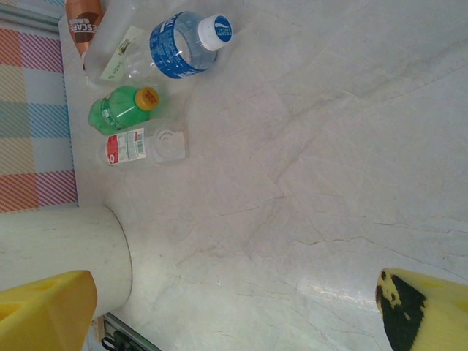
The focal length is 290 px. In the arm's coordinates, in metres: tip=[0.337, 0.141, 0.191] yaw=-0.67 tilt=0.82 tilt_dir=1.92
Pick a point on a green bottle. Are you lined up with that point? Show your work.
Green bottle: pixel (127, 107)
Going straight down, the gripper lands at: (389, 208)
Gap right in the picture: about -0.323 m
Gap up in the picture: about 0.113 m
Picture right, in the arm's axes = (cos(yaw), sin(yaw)) = (cos(-0.67), sin(-0.67)) = (0.784, -0.621)
Picture up, in the arm's axes = (-sin(yaw), cos(yaw)) = (0.621, 0.784)
Move = gap right * picture right + gap up * picture up = -0.323 * (0.784, -0.621) + 0.113 * (0.621, 0.784) = (-0.183, 0.289) m
Goal = tip + move = (0.337, 0.141) + (-0.183, 0.289) = (0.154, 0.430) m
Length of the move = sqrt((-0.183)^2 + 0.289^2) = 0.342 m
Lined up (within 0.02 m)? 0.342 >= 0.02, so no
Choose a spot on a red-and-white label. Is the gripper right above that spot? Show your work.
Red-and-white label: pixel (124, 146)
Going straight down, the gripper lands at: (389, 208)
Gap right in the picture: about -0.315 m
Gap up in the picture: about 0.058 m
Picture right, in the arm's axes = (cos(yaw), sin(yaw)) = (cos(-0.67), sin(-0.67)) = (0.784, -0.621)
Picture up, in the arm's axes = (-sin(yaw), cos(yaw)) = (0.621, 0.784)
Move = gap right * picture right + gap up * picture up = -0.315 * (0.784, -0.621) + 0.058 * (0.621, 0.784) = (-0.211, 0.241) m
Goal = tip + move = (0.337, 0.141) + (-0.211, 0.241) = (0.126, 0.382) m
Length of the move = sqrt((-0.211)^2 + 0.241^2) = 0.320 m
Lined up (within 0.02 m)? 0.320 >= 0.02, so no
